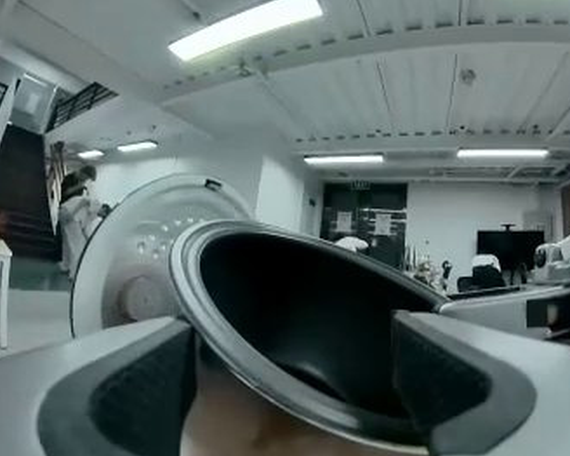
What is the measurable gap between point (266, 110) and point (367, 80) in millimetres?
1435

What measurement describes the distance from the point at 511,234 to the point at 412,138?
255.3cm

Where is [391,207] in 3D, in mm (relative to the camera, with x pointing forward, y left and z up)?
(4706, -2009, 347)

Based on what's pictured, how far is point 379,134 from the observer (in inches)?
140.96

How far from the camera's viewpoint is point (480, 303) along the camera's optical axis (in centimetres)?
14.4

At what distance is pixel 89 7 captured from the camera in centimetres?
154.1

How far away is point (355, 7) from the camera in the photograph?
4.872 ft

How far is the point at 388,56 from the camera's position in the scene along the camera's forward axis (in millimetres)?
1716

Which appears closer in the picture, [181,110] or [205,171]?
[181,110]

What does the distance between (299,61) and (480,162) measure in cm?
345.8

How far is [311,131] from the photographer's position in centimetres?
379.5

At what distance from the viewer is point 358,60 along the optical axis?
182.7 cm

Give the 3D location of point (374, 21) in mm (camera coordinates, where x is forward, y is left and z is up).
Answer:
(1585, -687, 1575)

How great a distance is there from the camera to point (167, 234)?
25.5 cm

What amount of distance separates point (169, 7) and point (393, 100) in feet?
8.14

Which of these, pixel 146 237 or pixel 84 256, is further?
pixel 146 237

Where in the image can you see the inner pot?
[308,329]

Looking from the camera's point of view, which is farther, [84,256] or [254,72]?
[254,72]
